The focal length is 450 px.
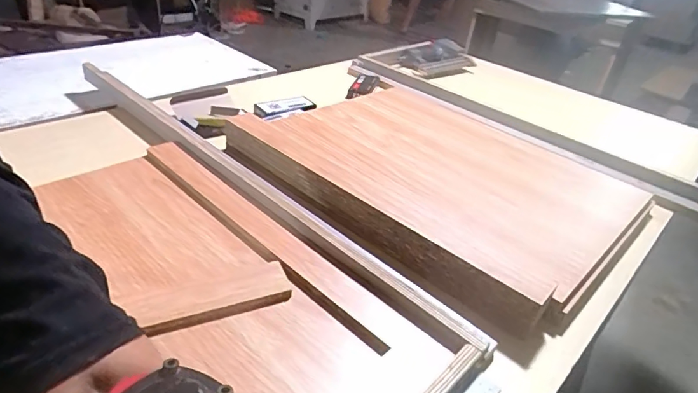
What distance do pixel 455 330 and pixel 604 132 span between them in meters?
1.070

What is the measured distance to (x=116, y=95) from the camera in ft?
2.889

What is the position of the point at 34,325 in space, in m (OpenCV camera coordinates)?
(-0.159, 0.065, 0.229)

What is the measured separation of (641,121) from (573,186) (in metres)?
0.627

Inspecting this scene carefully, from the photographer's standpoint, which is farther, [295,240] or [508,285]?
[295,240]

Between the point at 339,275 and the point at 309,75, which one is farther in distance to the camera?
the point at 309,75

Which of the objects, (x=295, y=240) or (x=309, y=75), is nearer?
(x=295, y=240)

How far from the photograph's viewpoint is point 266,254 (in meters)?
0.578

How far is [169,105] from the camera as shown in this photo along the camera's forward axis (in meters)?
0.872

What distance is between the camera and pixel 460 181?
746 mm

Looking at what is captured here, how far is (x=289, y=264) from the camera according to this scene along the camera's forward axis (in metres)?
0.556

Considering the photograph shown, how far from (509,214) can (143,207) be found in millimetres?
528

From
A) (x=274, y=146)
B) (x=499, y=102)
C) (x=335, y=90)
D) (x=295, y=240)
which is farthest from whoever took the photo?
(x=499, y=102)

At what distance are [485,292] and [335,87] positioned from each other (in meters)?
0.823

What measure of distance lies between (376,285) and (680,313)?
1.710m

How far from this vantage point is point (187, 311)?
47.8cm

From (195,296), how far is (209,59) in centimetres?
95.9

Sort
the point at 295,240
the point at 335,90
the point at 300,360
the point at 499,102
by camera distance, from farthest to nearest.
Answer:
1. the point at 499,102
2. the point at 335,90
3. the point at 295,240
4. the point at 300,360

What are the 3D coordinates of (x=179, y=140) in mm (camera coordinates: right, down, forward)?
(-283, -93, 759)

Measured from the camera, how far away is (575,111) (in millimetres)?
1263

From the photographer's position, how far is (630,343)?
4.922ft

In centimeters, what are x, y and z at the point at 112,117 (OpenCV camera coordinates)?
(-44.9, -15.0, 86.1)

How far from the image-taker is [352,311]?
1.667 feet
